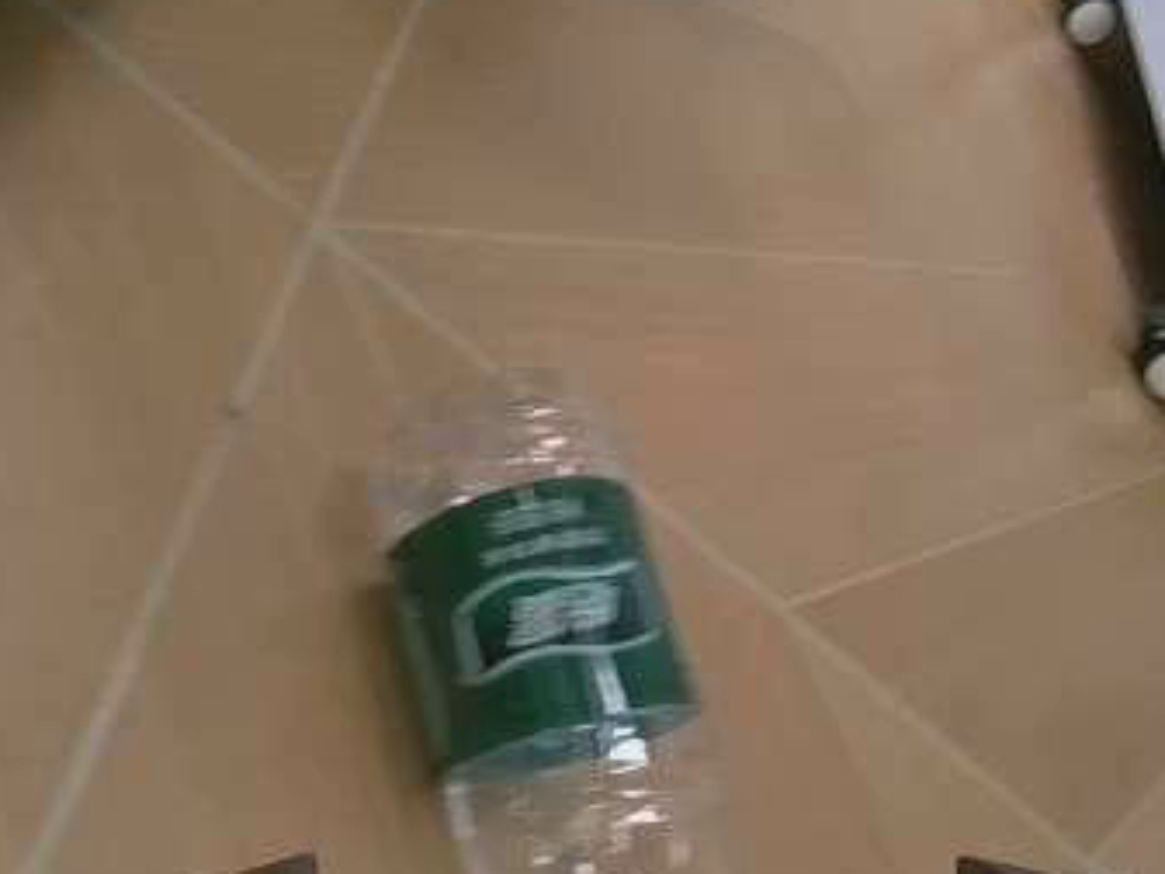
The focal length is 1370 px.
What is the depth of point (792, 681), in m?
0.452
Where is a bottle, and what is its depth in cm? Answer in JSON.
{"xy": [539, 684], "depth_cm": 29.1}
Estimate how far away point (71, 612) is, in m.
0.273
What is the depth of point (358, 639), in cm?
32.5
